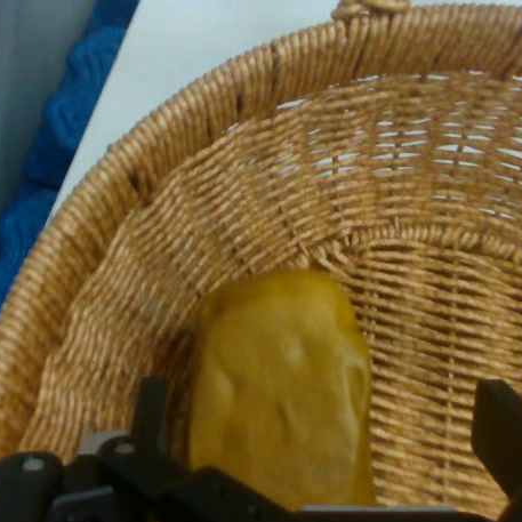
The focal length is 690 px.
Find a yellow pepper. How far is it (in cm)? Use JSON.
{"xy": [281, 390], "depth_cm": 19.6}
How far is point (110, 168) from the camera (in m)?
0.207
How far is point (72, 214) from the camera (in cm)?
20.3
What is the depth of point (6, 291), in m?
0.546
